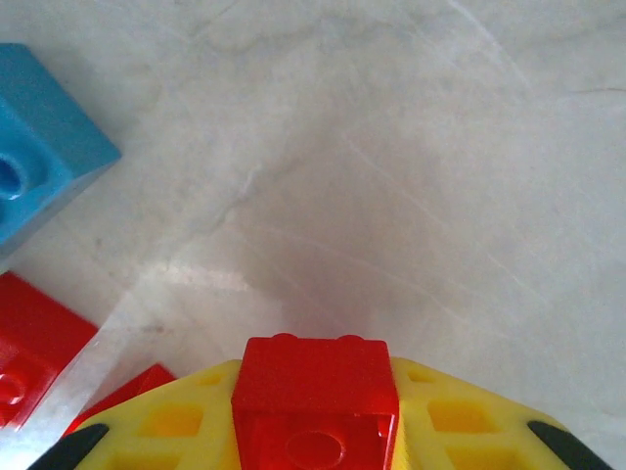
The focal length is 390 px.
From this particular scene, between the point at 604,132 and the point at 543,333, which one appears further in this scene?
the point at 543,333

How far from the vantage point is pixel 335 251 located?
0.101 metres

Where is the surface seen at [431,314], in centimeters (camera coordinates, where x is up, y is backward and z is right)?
(-2.2, -10.7, 3.4)

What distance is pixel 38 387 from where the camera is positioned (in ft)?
0.337

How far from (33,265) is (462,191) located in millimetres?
121

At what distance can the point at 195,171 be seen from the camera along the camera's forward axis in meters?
0.095

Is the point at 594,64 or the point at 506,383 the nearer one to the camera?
the point at 594,64

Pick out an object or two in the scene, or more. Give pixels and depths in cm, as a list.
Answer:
- small red studded plastic brick [313,377]: 7.3 cm

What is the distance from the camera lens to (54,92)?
8.6 centimetres

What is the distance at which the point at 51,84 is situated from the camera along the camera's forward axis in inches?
3.39

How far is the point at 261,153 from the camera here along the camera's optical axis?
0.301 feet

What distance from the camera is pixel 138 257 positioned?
10.8 cm

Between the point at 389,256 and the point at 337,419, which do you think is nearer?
the point at 337,419

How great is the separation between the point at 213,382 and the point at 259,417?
1.5 centimetres

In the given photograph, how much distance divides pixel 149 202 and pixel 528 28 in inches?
3.72

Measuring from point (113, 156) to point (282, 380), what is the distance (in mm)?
66

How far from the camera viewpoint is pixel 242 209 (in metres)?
0.098

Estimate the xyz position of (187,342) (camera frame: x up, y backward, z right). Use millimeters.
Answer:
(-33, -119, -38)
